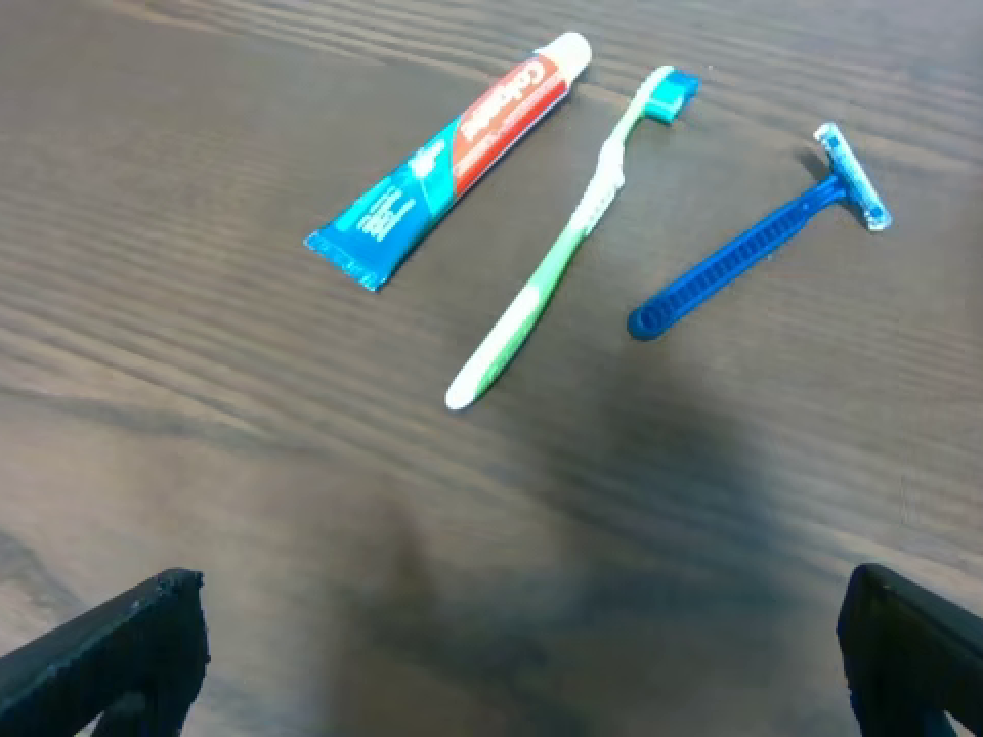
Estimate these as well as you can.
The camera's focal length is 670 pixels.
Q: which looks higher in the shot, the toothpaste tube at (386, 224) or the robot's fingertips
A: the toothpaste tube at (386, 224)
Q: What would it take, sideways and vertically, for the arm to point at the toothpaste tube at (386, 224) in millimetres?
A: 43 to the left, then 15 up
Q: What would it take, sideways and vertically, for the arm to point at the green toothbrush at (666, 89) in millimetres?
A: 65 to the right, then 56 up
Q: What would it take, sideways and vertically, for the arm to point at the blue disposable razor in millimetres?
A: 126 to the right, then 25 up
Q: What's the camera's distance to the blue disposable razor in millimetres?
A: 248
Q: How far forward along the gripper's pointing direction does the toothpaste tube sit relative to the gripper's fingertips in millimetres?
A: 162
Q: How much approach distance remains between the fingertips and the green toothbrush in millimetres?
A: 226
